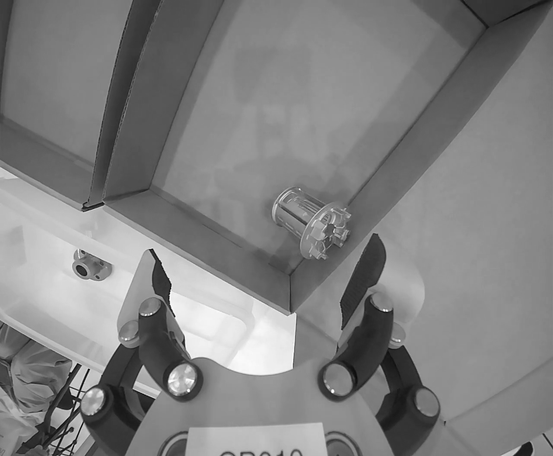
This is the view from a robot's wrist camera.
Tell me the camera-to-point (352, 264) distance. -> 18.2 cm.
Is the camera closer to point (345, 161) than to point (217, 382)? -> No.
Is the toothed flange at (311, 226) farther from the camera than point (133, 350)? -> Yes.
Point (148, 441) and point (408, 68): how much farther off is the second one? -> 11.8 cm.
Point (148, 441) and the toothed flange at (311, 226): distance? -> 14.8 cm.
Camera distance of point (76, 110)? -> 21.4 cm.
